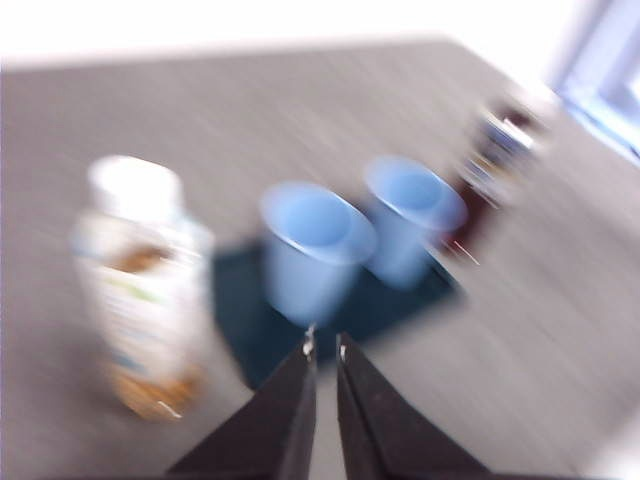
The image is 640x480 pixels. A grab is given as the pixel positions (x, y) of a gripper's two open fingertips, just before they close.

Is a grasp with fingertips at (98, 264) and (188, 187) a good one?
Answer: Yes

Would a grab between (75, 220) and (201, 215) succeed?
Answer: Yes

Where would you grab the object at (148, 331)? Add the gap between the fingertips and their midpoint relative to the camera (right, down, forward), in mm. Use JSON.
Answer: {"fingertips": [[58, 225], [204, 225]], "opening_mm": 72, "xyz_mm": [-104, -9, 247]}

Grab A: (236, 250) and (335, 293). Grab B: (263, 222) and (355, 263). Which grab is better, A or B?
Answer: B

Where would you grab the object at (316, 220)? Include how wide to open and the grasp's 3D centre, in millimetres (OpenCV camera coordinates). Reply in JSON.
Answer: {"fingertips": [[261, 227], [357, 256]], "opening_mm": 90, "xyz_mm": [-16, 1, 405]}

